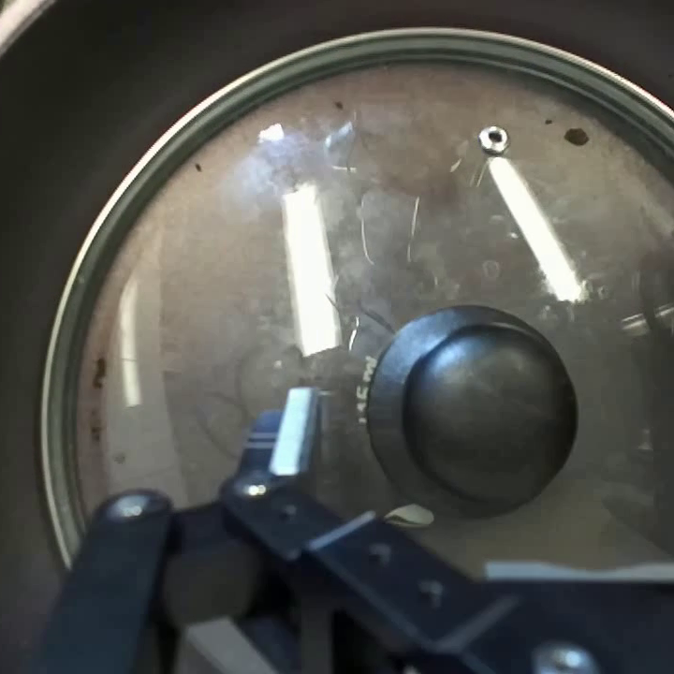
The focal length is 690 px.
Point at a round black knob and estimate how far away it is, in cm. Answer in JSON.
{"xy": [470, 394], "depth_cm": 17.8}
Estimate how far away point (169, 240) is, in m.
0.224
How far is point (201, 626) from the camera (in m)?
0.111
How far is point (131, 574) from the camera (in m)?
0.092
